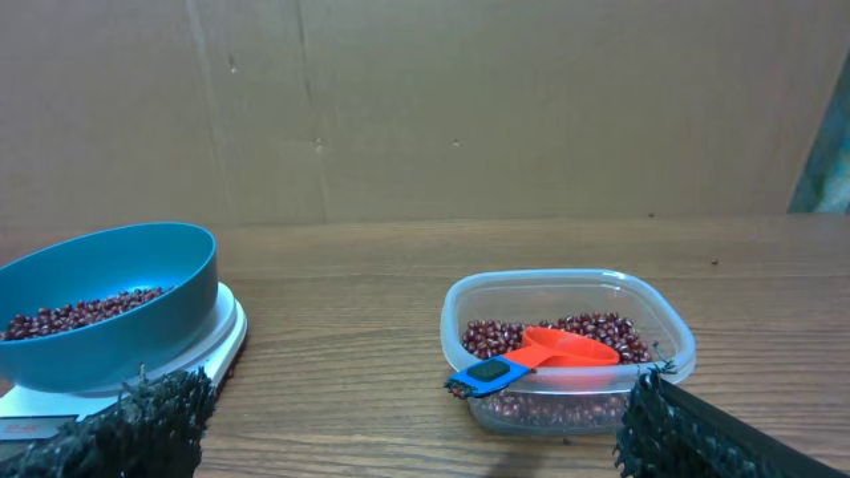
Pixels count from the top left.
claw alignment to the scale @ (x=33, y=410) (inches; positive means right and down): [-11.0, 6.7]
end effector lateral offset to the blue bowl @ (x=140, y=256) (inches; count right as positive): -10.4
the blue bowl offset from the jaw tips along pointing direction (inches): 11.0
remaining fingertip advance to the scale (inches): 6.0
